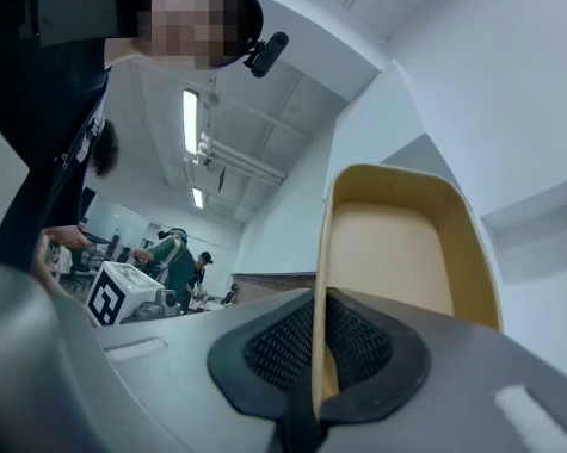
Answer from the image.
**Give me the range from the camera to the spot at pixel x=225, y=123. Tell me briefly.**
Around 236.9cm.

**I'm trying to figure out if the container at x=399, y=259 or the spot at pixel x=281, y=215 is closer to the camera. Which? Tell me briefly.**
Should be the container at x=399, y=259.

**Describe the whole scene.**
A wide-angle wrist or hand-held camera looks across a grey surface in a white-walled room with long ceiling lights. A yellowish-tan bin stands tilted up at the dark gripper jaws, and a white box with a black square marker is off to the left. A person in dark clothing is close by on the left, and other people are working in the background.

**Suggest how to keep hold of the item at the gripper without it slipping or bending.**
Keep a steady, moderate grip on its thin wall, since squeezing too hard could bend it.

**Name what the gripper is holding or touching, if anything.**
A yellowish-tan plastic container

